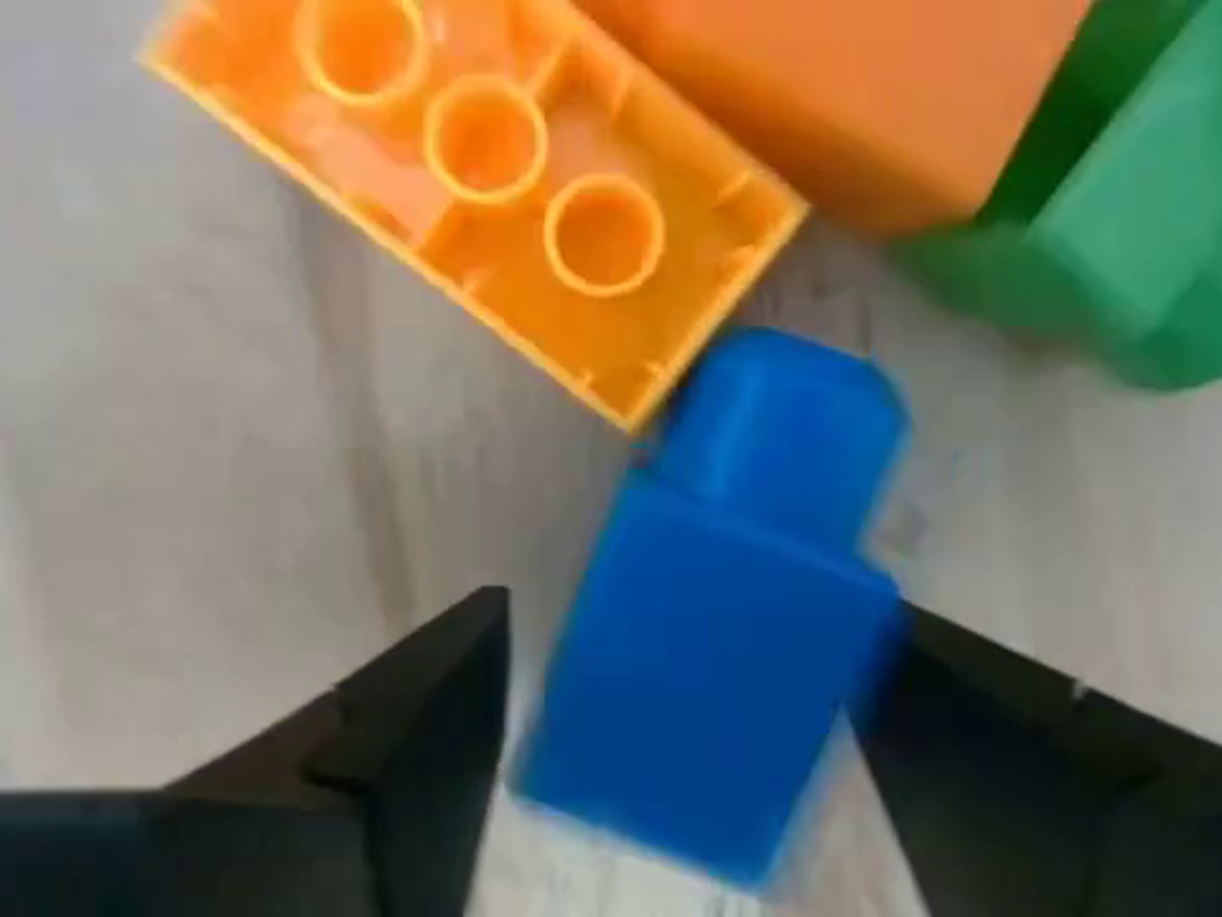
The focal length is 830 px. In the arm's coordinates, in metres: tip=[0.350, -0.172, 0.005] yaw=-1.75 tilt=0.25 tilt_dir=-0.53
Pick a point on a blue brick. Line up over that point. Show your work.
Blue brick: pixel (714, 625)
Going straight down, the gripper lands at: (668, 611)
Gap right in the image ~ 0.000 m
Gap up in the image ~ 0.007 m
Image right, in the arm's axes = (cos(yaw), sin(yaw)) = (cos(-1.75), sin(-1.75)) = (-0.178, -0.984)
Image up, in the arm's axes = (-sin(yaw), cos(yaw)) = (0.984, -0.178)
Move = gap right * image right + gap up * image up = 0.000 * (-0.178, -0.984) + 0.007 * (0.984, -0.178) = (0.007, -0.001) m
New position = tip + move = (0.350, -0.172) + (0.007, -0.001) = (0.357, -0.173) m
Length of the move = sqrt(0.007**2 + (-0.001)**2) = 0.007 m
Lined up before moving (within 0.02 m)? 0.007 < 0.02, so yes
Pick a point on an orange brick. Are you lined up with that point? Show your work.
Orange brick: pixel (487, 179)
Going straight down, the gripper lands at: (668, 611)
Gap right in the image ~ -0.023 m
Gap up in the image ~ 0.052 m
Image right, in the arm's axes = (cos(yaw), sin(yaw)) = (cos(-1.75), sin(-1.75)) = (-0.178, -0.984)
Image up, in the arm's axes = (-sin(yaw), cos(yaw)) = (0.984, -0.178)
Move = gap right * image right + gap up * image up = -0.023 * (-0.178, -0.984) + 0.052 * (0.984, -0.178) = (0.055, 0.013) m
New position = tip + move = (0.350, -0.172) + (0.055, 0.013) = (0.405, -0.159) m
Length of the move = sqrt(0.055**2 + 0.013**2) = 0.057 m
Lined up (within 0.02 m)? 0.057 >= 0.02, so no
